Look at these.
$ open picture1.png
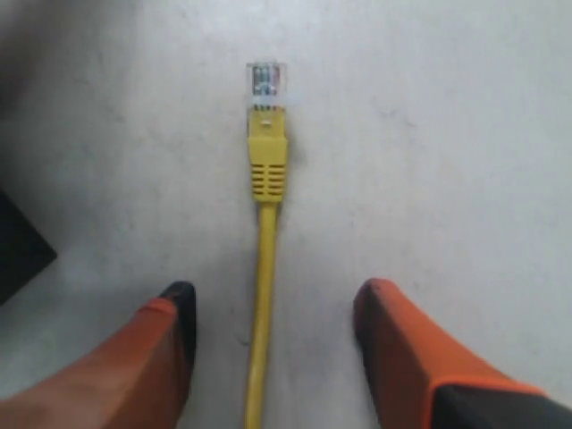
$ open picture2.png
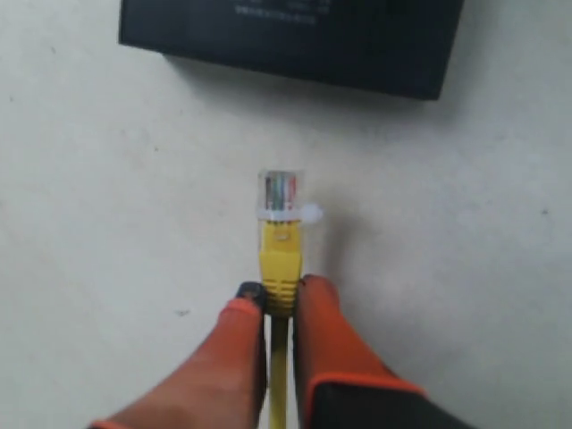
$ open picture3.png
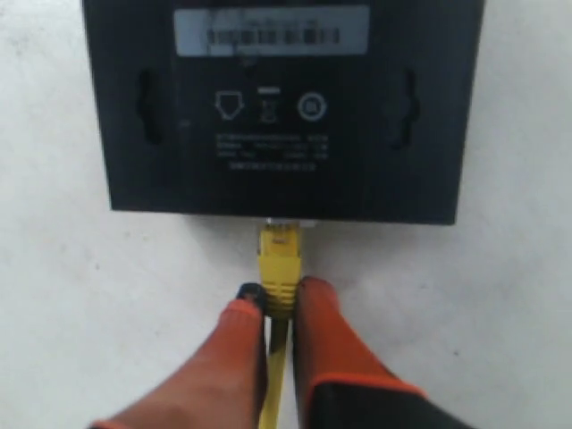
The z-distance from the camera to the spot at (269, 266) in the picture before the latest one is 0.11 m.
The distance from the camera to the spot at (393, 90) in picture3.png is 0.09 m.
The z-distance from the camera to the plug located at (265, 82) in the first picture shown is 0.12 m.
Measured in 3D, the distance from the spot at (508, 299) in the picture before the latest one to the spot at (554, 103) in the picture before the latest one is 0.06 m.
